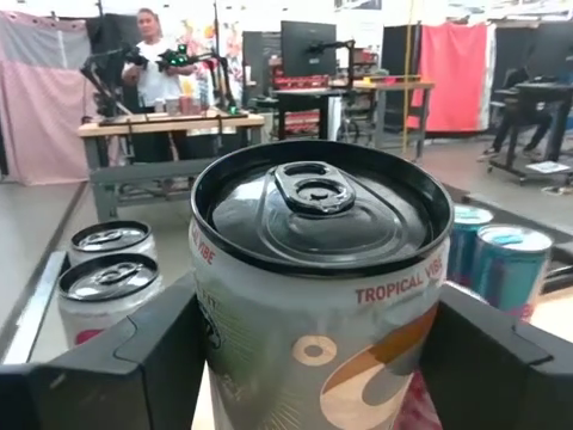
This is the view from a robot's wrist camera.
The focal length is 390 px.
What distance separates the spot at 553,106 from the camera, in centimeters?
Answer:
approx. 398.2cm
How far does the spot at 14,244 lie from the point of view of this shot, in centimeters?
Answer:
approx. 264.6cm
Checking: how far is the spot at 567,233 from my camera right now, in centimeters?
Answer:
approx. 286.2cm
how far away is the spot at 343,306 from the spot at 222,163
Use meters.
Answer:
approx. 0.044m
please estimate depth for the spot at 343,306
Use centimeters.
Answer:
approx. 6.6cm
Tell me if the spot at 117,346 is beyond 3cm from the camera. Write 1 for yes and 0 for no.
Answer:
1
